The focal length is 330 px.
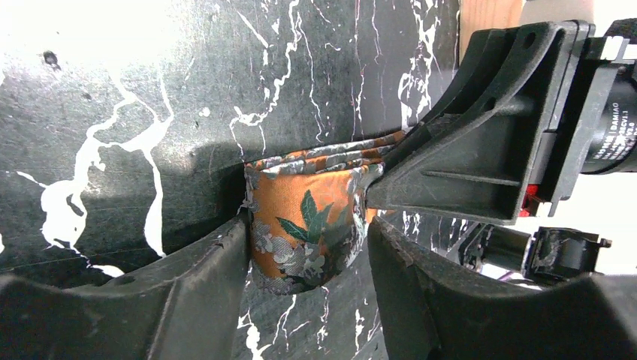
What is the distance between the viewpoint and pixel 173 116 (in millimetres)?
117

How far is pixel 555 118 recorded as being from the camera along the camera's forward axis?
152mm

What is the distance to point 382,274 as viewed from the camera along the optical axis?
0.377 ft

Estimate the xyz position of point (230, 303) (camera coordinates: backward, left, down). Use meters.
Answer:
(-0.113, 0.029, 0.042)

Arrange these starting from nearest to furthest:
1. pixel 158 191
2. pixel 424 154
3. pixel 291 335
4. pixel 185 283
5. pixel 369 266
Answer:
1. pixel 185 283
2. pixel 158 191
3. pixel 424 154
4. pixel 291 335
5. pixel 369 266

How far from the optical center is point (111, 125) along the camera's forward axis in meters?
0.103

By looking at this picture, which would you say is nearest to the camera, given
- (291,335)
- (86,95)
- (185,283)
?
(185,283)

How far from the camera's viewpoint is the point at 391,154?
20.3 cm

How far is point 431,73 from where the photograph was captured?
271mm

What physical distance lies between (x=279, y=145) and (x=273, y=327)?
10.2cm

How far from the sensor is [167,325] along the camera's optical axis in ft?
0.209

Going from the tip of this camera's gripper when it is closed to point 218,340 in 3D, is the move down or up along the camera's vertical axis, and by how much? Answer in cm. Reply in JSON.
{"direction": "down", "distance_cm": 3.1}

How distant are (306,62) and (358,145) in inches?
2.61

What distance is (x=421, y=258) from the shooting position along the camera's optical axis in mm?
92

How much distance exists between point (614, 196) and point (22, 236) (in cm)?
83.9

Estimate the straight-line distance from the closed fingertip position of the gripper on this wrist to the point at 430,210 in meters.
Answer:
0.074

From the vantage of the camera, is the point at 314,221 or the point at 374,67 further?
the point at 374,67

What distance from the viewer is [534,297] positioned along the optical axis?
0.042 m

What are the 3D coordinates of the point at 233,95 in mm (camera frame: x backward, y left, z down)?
(-134, 33, -36)

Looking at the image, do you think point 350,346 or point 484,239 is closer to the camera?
point 350,346

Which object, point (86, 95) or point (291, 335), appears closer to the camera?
point (86, 95)

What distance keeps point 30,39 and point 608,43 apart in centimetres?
20.5

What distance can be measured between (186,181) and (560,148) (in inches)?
6.94

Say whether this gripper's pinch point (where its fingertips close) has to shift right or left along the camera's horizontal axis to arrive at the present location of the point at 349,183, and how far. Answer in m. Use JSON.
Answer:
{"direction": "right", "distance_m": 0.019}

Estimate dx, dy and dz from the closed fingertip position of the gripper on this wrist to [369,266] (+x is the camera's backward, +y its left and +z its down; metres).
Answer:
(-0.103, -0.047, 0.047)

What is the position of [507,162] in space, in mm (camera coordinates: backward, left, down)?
(-173, -105, -11)
